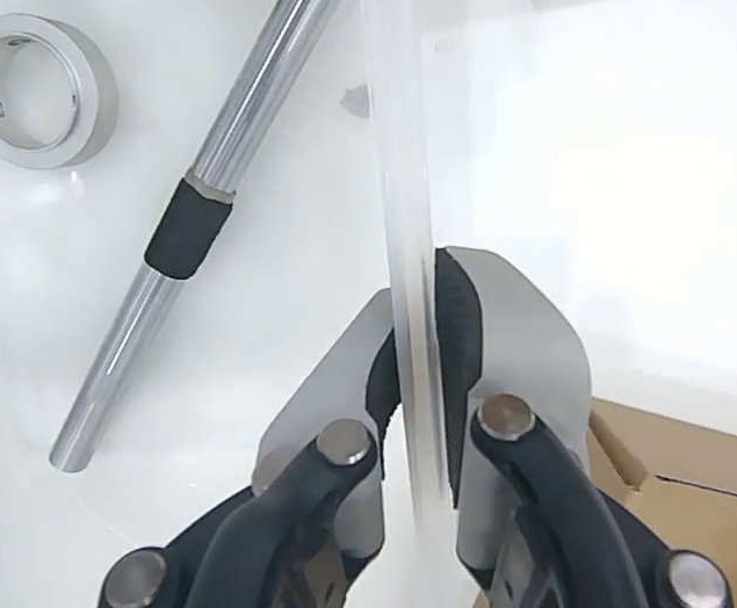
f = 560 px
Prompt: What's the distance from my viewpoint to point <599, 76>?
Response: It's about 190 millimetres away.

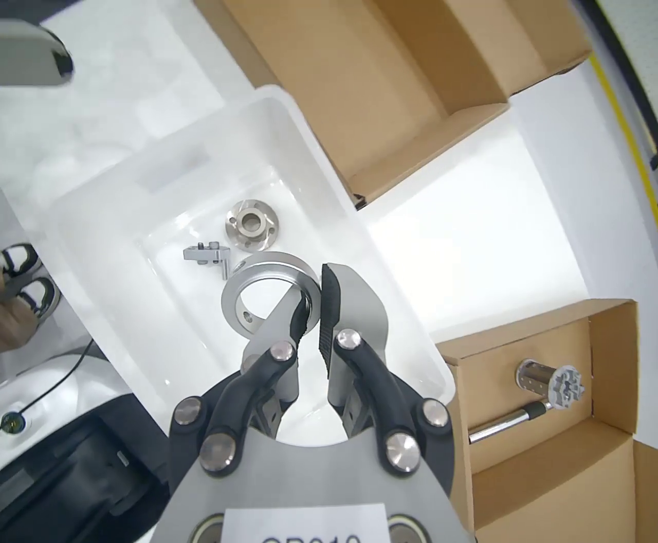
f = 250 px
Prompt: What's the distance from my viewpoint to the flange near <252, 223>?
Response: It's about 259 millimetres away.

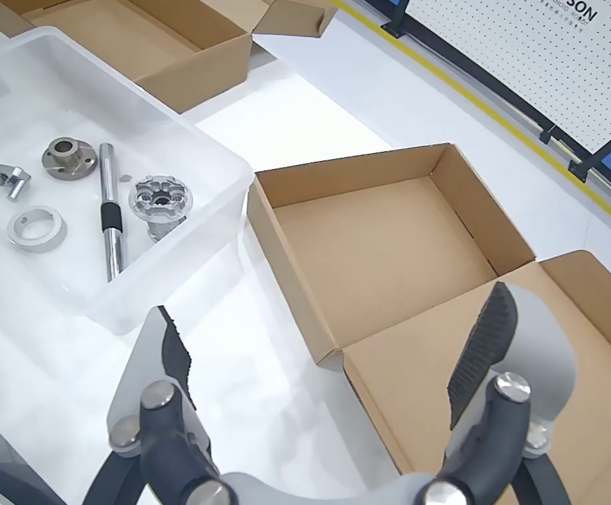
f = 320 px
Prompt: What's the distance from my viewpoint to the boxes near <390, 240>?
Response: It's about 404 millimetres away.

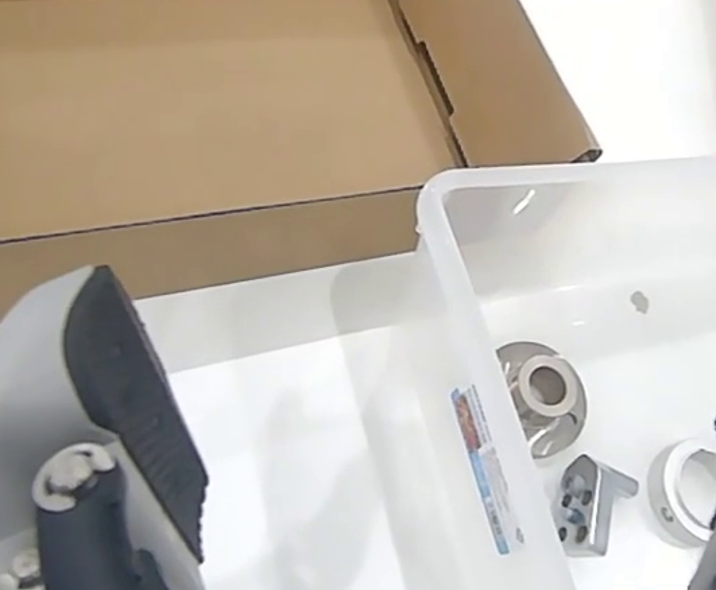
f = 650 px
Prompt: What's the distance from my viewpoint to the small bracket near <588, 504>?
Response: It's about 278 millimetres away.

